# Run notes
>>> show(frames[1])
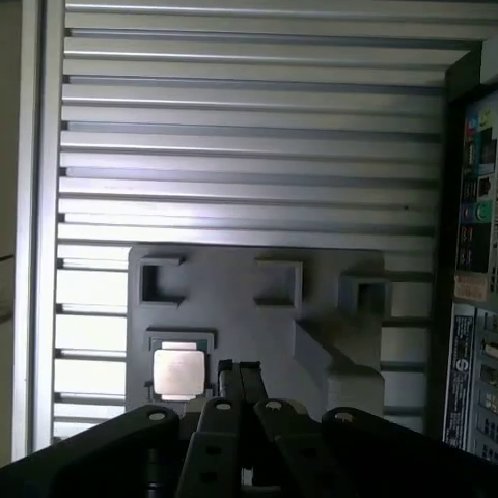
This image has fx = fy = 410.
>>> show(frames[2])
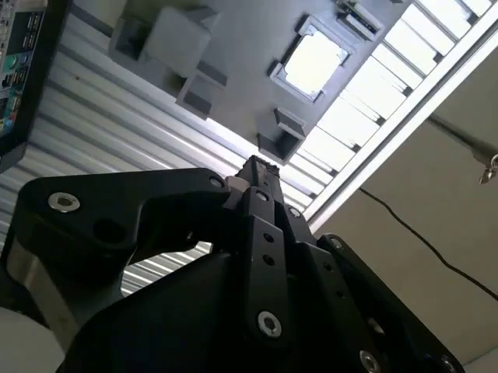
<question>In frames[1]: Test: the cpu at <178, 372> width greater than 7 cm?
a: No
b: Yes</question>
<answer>a</answer>
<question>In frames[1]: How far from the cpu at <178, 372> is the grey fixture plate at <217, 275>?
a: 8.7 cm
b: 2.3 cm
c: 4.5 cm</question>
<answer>a</answer>
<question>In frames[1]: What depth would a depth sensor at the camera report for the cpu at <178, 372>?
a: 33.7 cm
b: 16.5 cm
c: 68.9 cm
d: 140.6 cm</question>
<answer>a</answer>
